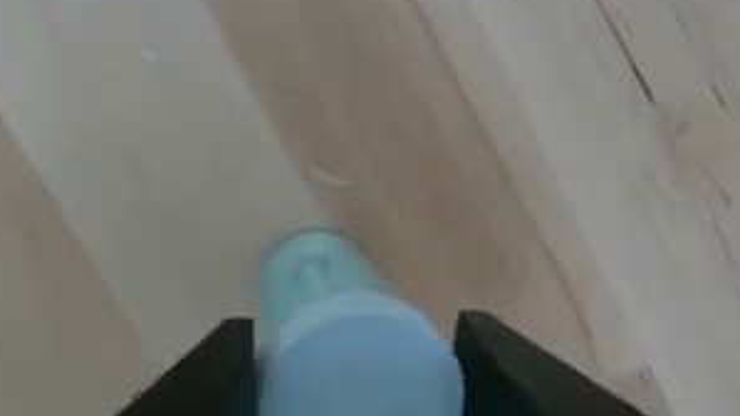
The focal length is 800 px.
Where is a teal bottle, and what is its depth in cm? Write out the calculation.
Pixel: (355, 394)
Edges: (261, 370), (459, 370)
Apparent size = 459 - 261 = 198 px
Actual size ≈ 2.3 cm
Depth = focal length × actual size / apparent size = 800 × 2.3 / 198 = 9.3 cm
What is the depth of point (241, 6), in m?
0.15
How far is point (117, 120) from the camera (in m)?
0.15
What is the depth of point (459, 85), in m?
0.15
